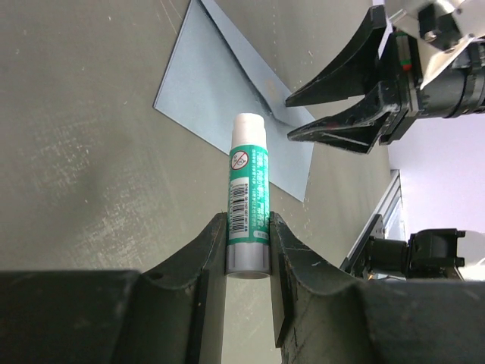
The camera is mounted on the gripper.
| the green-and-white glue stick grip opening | 1.8 centimetres |
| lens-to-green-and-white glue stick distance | 12.7 centimetres |
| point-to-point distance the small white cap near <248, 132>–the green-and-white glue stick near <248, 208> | 4.1 centimetres |
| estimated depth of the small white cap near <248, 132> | 14.6 centimetres |
